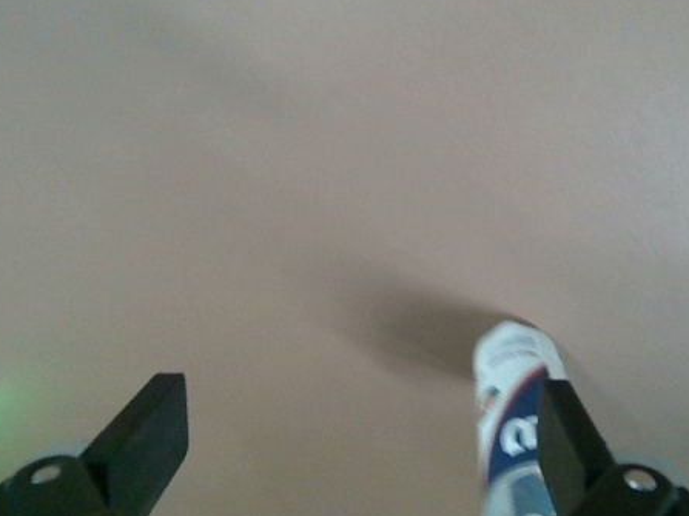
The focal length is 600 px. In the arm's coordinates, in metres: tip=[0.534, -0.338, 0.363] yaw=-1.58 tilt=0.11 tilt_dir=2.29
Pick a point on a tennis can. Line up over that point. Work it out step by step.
Tennis can: pixel (515, 427)
Going straight down, the gripper lands at: (424, 189)
Gap right in the picture ≈ 0.064 m
Gap up in the picture ≈ -0.128 m
Picture right, in the arm's axes = (cos(yaw), sin(yaw)) = (cos(-1.58), sin(-1.58)) = (-0.009, -1.000)
Picture up, in the arm's axes = (-sin(yaw), cos(yaw)) = (1.000, -0.009)
Move = gap right * picture right + gap up * picture up = 0.064 * (-0.009, -1.000) + (-0.128) * (1.000, -0.009) = (-0.129, -0.063) m
Goal = tip + move = (0.534, -0.338) + (-0.129, -0.063) = (0.405, -0.401) m
Length of the move = sqrt((-0.129)^2 + (-0.063)^2) = 0.144 m
Lined up before moving (within 0.02 m)? 0.144 >= 0.02, so no
